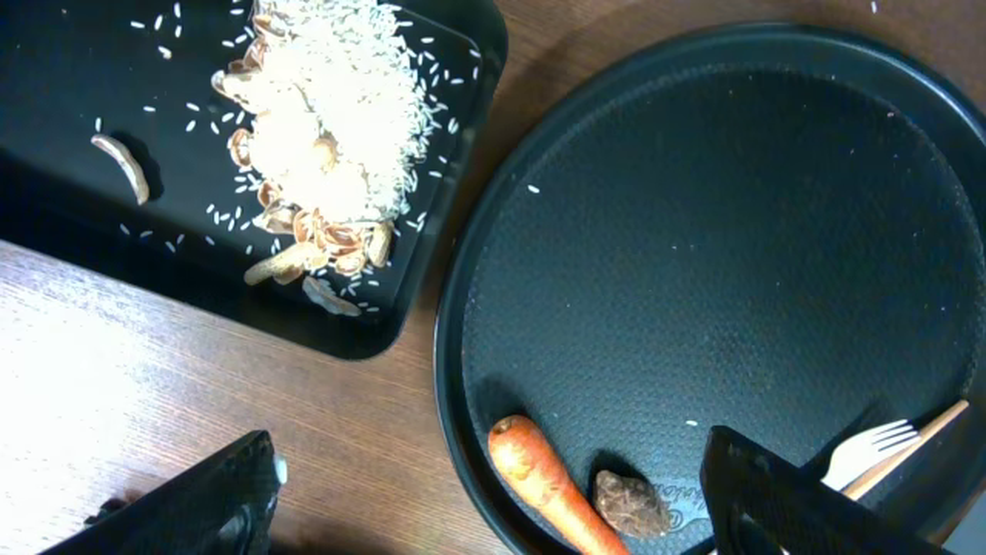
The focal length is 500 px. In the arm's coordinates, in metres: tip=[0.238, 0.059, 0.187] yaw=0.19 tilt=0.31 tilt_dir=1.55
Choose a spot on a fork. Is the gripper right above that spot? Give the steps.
Fork: at (885, 440)
Going straight down, the gripper lands at: (471, 286)
Error right in the picture ≈ 0.269 m
Error up in the picture ≈ -0.104 m
Picture right, in the arm's axes = (cos(yaw), sin(yaw)) = (cos(0.19), sin(0.19)) = (0.982, 0.189)
Picture up, in the arm's axes = (-sin(yaw), cos(yaw)) = (-0.189, 0.982)
Move = error right · picture right + error up · picture up = 0.269 · (0.982, 0.189) + (-0.104) · (-0.189, 0.982) = (0.284, -0.051) m
New position = tip + move = (0.238, 0.059) + (0.284, -0.051) = (0.522, 0.008) m
Length of the move = √(0.284² + (-0.051)²) = 0.289 m
Lined up (within 0.02 m)? 0.289 ≥ 0.02, so no
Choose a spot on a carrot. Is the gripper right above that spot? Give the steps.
Carrot: at (529, 464)
Going straight down, the gripper lands at: (471, 286)
Error right in the picture ≈ 0.031 m
Error up in the picture ≈ -0.096 m
Picture right, in the arm's axes = (cos(yaw), sin(yaw)) = (cos(0.19), sin(0.19)) = (0.982, 0.189)
Picture up, in the arm's axes = (-sin(yaw), cos(yaw)) = (-0.189, 0.982)
Move = error right · picture right + error up · picture up = 0.031 · (0.982, 0.189) + (-0.096) · (-0.189, 0.982) = (0.049, -0.088) m
New position = tip + move = (0.238, 0.059) + (0.049, -0.088) = (0.287, -0.029) m
Length of the move = √(0.049² + (-0.088)²) = 0.101 m
Lined up (within 0.02 m)? 0.101 ≥ 0.02, so no
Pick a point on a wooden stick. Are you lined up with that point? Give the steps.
Wooden stick: at (878, 472)
Going straight down, the gripper lands at: (471, 286)
Error right in the picture ≈ 0.264 m
Error up in the picture ≈ -0.124 m
Picture right, in the arm's axes = (cos(yaw), sin(yaw)) = (cos(0.19), sin(0.19)) = (0.982, 0.189)
Picture up, in the arm's axes = (-sin(yaw), cos(yaw)) = (-0.189, 0.982)
Move = error right · picture right + error up · picture up = 0.264 · (0.982, 0.189) + (-0.124) · (-0.189, 0.982) = (0.283, -0.072) m
New position = tip + move = (0.238, 0.059) + (0.283, -0.072) = (0.521, -0.013) m
Length of the move = √(0.283² + (-0.072)²) = 0.292 m
Lined up (within 0.02 m)? 0.292 ≥ 0.02, so no
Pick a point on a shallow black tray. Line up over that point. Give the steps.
Shallow black tray: at (87, 71)
Going straight down, the gripper lands at: (471, 286)
Error right in the picture ≈ -0.196 m
Error up in the picture ≈ 0.112 m
Picture right, in the arm's axes = (cos(yaw), sin(yaw)) = (cos(0.19), sin(0.19)) = (0.982, 0.189)
Picture up, in the arm's axes = (-sin(yaw), cos(yaw)) = (-0.189, 0.982)
Move = error right · picture right + error up · picture up = -0.196 · (0.982, 0.189) + 0.112 · (-0.189, 0.982) = (-0.214, 0.073) m
New position = tip + move = (0.238, 0.059) + (-0.214, 0.073) = (0.024, 0.132) m
Length of the move = √((-0.214)² + 0.073²) = 0.226 m
Lined up to begin with (within 0.02 m)? 0.226 ≥ 0.02, so no
